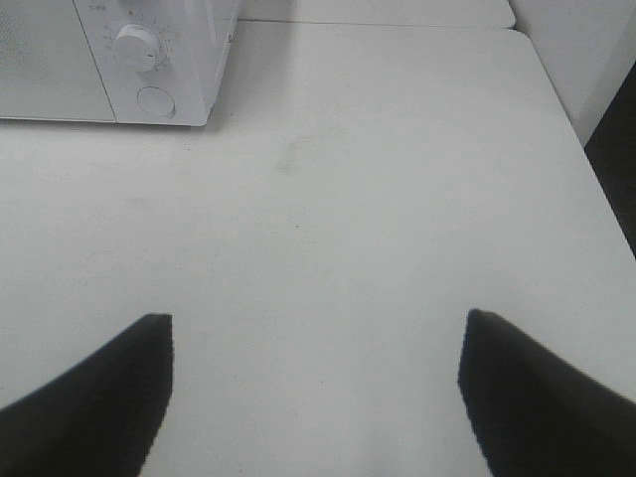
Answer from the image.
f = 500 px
Query: How wide does the round button seen at x=155, y=101 measure (centimetres)? Return JSON.
Result: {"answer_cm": 3.4}
Query: What's the distance from my viewpoint to the round button seen at x=155, y=101 (centimetres)? Return JSON.
Result: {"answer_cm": 48.7}
Query: What is the distance between the round button seen at x=155, y=101 and the microwave seen at x=142, y=62, measured point to point (centimetres)? Return JSON.
Result: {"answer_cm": 5.7}
